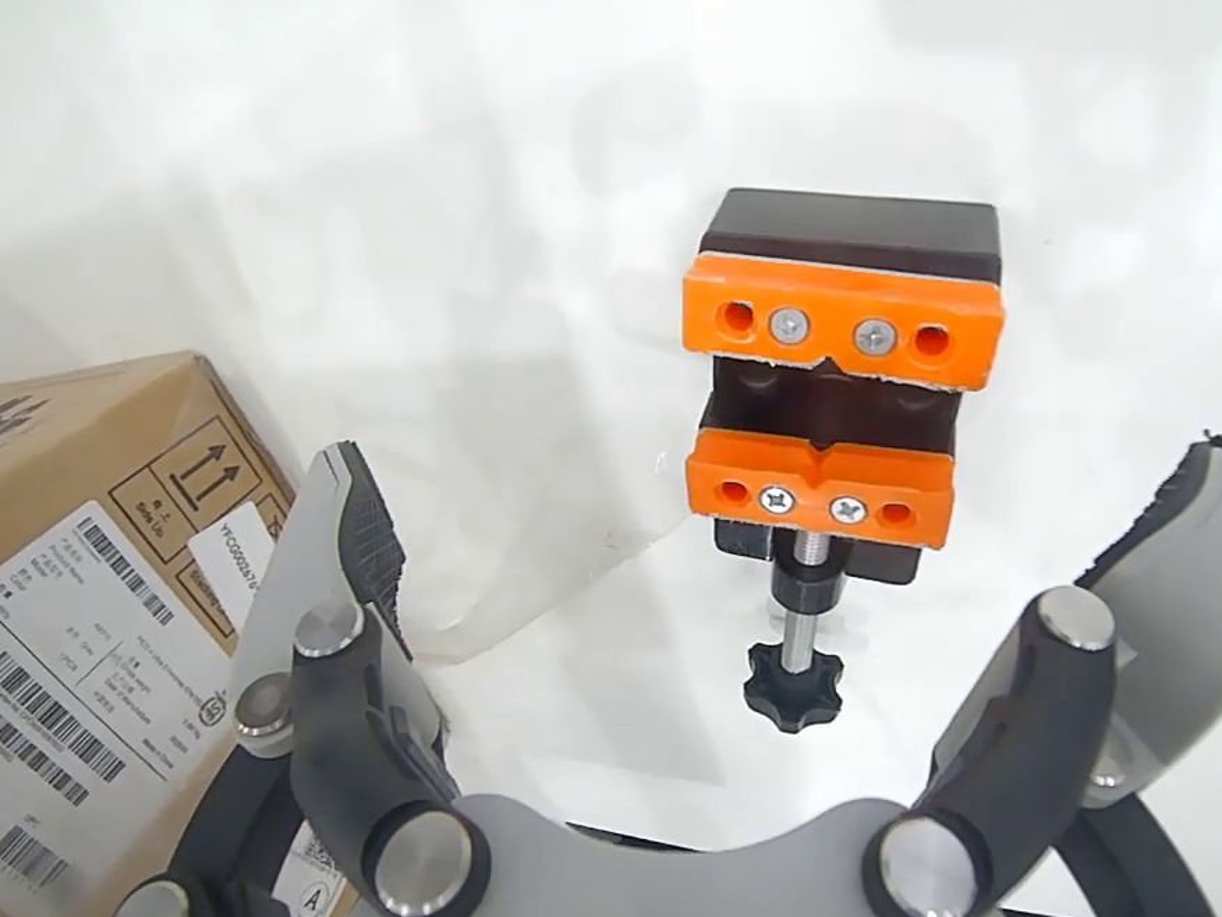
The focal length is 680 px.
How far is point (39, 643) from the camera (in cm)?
20.1
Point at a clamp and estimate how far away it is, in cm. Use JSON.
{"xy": [847, 321], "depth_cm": 12.0}
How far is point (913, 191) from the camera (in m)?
0.15
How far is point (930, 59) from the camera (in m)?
0.14
